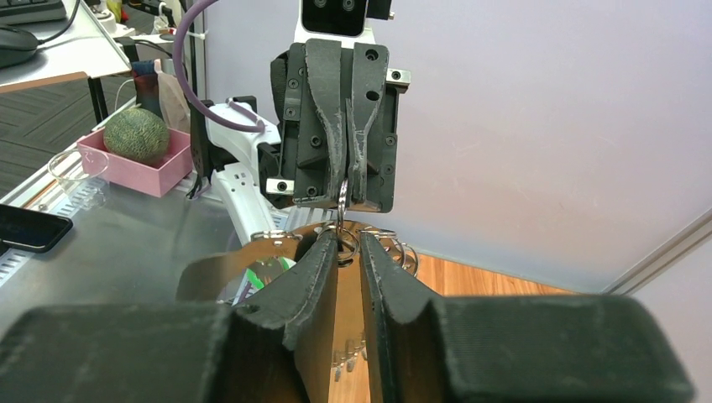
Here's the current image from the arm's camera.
Input: please estimate depth for the spot at (622,57)
I need it in inches.
Output: Around 21.7 inches.
Input: How far apart are the spot at (160,140) and the spot at (643,173) in real space, point to point? I need it in inches.
Output: Around 37.4 inches.
Input: Farther one, the spot at (688,47) or the spot at (160,140)?
Output: The spot at (160,140).
Input: Give me the range from the camera to the spot at (643,173). I need it in inches.
Output: Around 26.4 inches.
Input: Camera distance of the spot at (672,35)? I need it in inches.
Output: Around 20.7 inches.
Input: What is the distance between the camera and the spot at (90,260)? I need it in inches.
Output: Around 24.1 inches.
Input: What depth does the camera see the spot at (586,382) at? I need it in inches.
Output: Around 1.2 inches.
